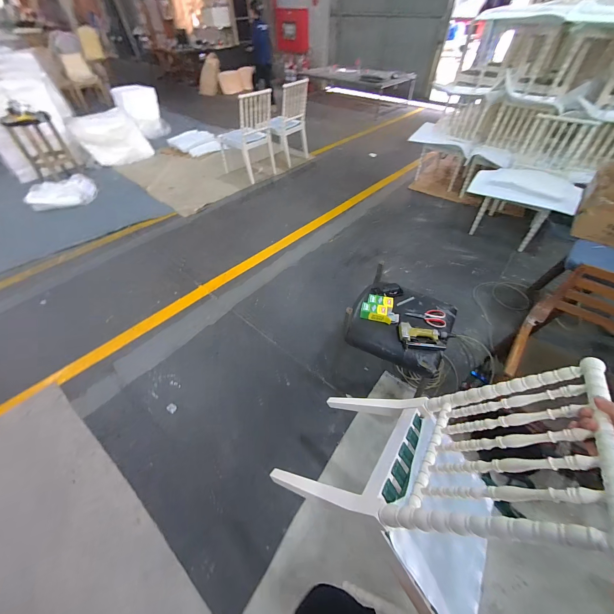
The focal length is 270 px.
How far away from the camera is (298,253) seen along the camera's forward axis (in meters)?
2.478

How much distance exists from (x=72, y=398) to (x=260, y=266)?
1.537 meters

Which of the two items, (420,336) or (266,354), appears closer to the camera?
(420,336)

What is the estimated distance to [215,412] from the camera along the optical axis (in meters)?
1.548

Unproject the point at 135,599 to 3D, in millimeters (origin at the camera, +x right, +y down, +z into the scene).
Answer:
(-654, 1117, 1049)

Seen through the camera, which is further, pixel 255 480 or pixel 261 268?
pixel 261 268

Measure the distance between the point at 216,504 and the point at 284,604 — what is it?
45.3 cm

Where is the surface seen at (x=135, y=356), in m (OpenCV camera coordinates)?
(-1.133, 0.324, 1.814)

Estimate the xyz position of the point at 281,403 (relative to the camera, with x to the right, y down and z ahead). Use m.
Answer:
(-0.144, 0.548, 1.562)

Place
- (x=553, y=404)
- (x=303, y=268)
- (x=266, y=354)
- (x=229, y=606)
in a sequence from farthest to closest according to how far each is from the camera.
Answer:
(x=303, y=268) → (x=266, y=354) → (x=229, y=606) → (x=553, y=404)

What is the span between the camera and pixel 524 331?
1.231 metres

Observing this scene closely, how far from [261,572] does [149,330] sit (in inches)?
62.52

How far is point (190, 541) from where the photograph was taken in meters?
1.170

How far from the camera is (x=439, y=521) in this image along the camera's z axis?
52.9cm

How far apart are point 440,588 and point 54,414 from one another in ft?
6.243

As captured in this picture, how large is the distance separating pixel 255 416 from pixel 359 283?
1381mm

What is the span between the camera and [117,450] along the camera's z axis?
1.398 m

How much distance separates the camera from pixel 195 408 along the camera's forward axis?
156.7 centimetres

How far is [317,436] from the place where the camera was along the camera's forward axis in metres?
1.412

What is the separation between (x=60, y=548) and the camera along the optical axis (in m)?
1.181

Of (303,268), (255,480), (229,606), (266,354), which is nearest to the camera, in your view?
(229,606)

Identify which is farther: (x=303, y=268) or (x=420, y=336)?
(x=303, y=268)

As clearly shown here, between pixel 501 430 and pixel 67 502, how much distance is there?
180.4 cm
